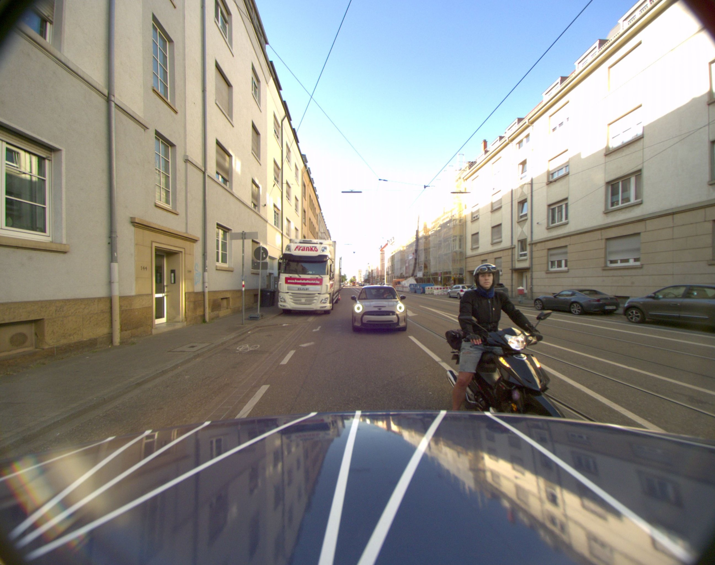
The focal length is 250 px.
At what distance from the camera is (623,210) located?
44.0 feet

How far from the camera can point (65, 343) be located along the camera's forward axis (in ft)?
15.2

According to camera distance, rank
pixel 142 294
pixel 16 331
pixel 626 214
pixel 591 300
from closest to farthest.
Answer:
pixel 16 331 < pixel 142 294 < pixel 591 300 < pixel 626 214

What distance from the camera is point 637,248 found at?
13.0 meters

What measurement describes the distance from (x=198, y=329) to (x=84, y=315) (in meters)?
3.47

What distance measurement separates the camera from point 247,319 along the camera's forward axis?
9670mm

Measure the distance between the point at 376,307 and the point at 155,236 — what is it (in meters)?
6.39

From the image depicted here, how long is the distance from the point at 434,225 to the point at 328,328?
106ft

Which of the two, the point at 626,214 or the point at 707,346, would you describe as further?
the point at 626,214

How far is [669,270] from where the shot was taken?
11.5m

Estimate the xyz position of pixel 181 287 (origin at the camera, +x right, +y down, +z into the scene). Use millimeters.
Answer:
(-5582, 55, 7909)

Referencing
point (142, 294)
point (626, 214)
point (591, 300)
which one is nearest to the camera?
point (142, 294)

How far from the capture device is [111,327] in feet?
17.8

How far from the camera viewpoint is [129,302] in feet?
19.8

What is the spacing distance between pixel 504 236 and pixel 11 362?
92.1 ft

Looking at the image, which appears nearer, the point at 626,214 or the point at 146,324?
the point at 146,324

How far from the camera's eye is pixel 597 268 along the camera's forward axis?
14.9 metres

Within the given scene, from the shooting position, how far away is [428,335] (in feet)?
25.5

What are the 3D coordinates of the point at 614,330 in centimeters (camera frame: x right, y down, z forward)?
(888, 157, 873)

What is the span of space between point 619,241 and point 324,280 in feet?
53.3

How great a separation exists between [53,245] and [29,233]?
66 cm

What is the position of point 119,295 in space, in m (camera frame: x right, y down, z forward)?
(-5.55, 0.23, 5.81)

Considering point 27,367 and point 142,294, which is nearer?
point 27,367
